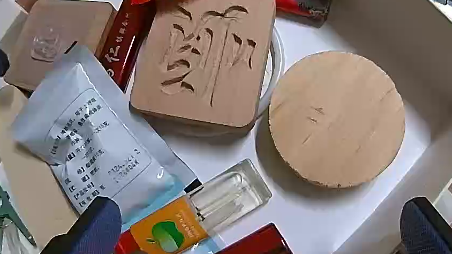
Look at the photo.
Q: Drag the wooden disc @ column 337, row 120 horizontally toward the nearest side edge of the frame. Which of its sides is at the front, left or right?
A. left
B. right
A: B. right
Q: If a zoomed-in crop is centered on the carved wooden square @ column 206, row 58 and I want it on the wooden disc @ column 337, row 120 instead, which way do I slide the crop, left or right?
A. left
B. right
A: B. right
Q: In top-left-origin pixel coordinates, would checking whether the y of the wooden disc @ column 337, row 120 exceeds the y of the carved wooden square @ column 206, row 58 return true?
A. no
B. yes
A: B. yes
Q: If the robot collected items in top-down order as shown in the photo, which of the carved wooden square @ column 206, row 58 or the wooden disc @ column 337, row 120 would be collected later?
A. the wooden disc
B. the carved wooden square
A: A. the wooden disc
